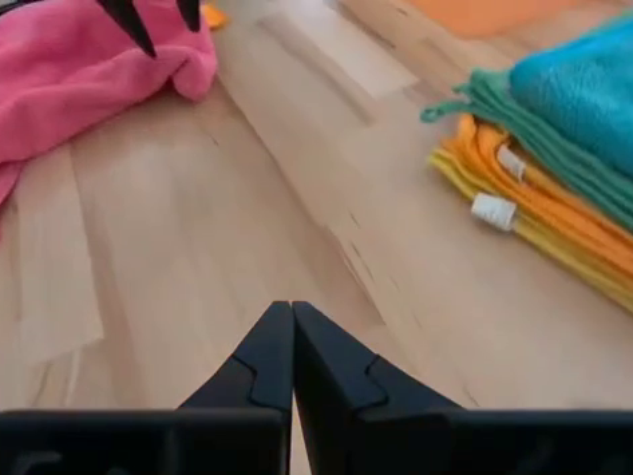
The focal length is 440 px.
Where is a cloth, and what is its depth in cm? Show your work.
Pixel: (630, 272)
Endpoints: (552, 256), (589, 206)
Size in the image = √((589 - 552)² + (256 - 206)²) = 62 px
Real size ≈ 2.9 cm
Distance = focal length × real size / size in the image = 440 × 2.9 / 62 = 20.6 cm
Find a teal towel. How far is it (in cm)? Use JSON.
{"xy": [601, 86], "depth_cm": 22.0}
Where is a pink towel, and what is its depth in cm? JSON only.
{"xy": [48, 71], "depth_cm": 37.0}
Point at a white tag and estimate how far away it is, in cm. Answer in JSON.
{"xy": [494, 209], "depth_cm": 23.4}
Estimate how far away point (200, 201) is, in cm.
29.3
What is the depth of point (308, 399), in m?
0.086
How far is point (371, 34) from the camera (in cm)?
38.7
